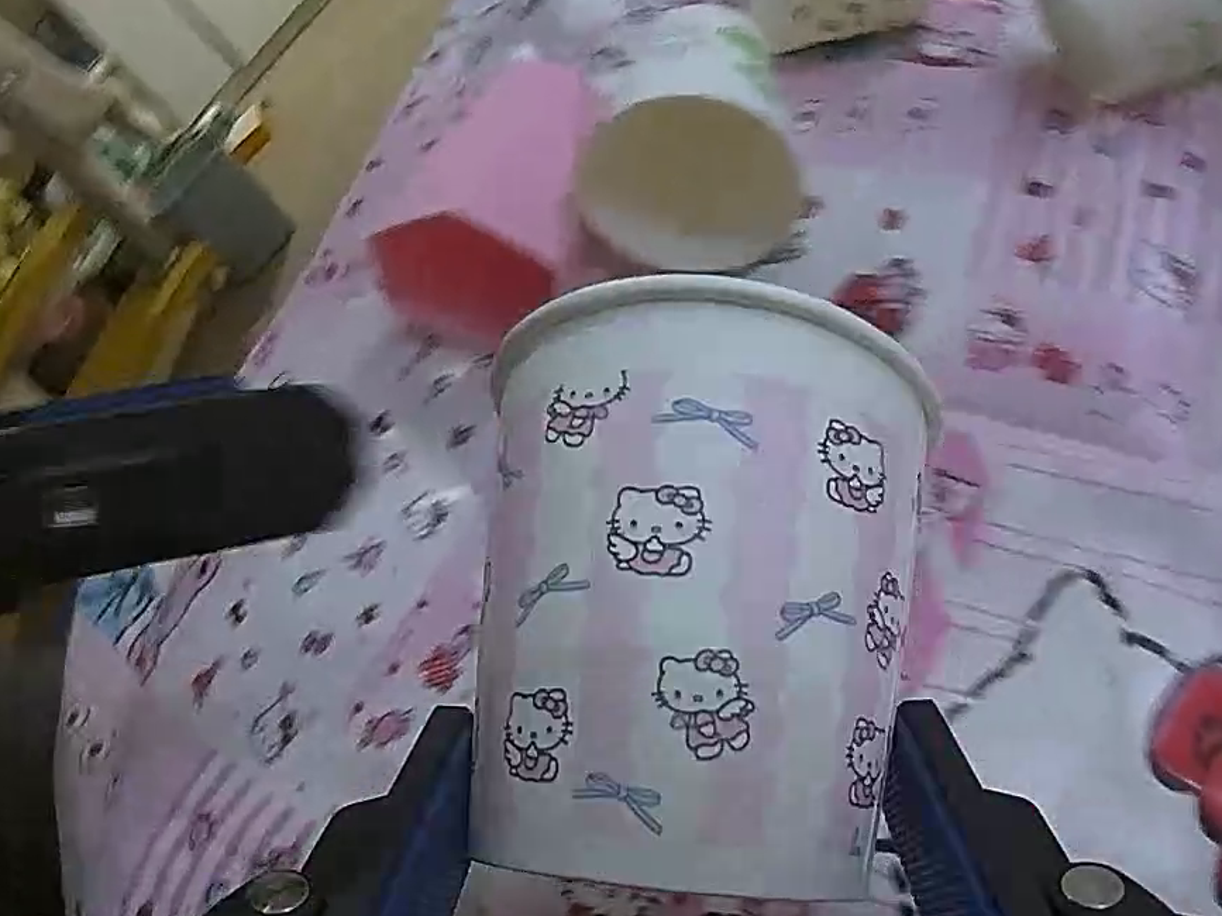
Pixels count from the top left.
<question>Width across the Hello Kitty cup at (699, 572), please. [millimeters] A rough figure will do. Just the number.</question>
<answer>56</answer>
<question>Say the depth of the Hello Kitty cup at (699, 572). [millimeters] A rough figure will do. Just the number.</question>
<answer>100</answer>
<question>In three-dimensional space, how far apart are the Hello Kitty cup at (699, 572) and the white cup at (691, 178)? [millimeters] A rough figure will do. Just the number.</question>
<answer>189</answer>
